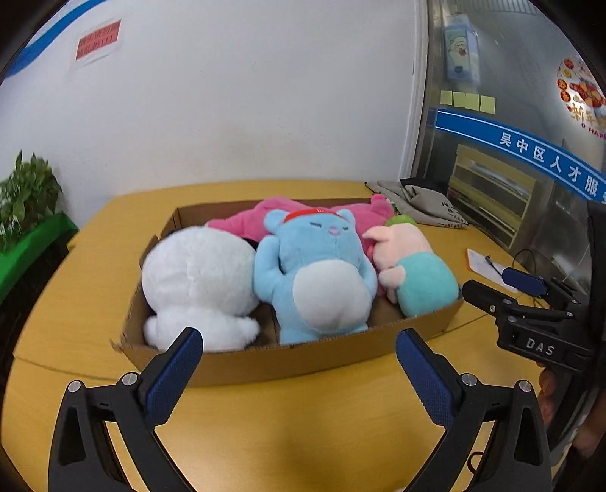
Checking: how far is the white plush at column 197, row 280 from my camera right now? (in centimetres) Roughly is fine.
That's 25 centimetres.
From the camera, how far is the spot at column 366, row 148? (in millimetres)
I'd estimate 918 millimetres.
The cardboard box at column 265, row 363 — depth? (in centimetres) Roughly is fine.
Looks like 23 centimetres.
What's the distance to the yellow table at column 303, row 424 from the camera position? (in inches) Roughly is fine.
9 inches, roughly.
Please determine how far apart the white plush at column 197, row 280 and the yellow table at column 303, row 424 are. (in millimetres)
Looks like 210 millimetres.
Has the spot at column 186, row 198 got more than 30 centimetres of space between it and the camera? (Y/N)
Y.
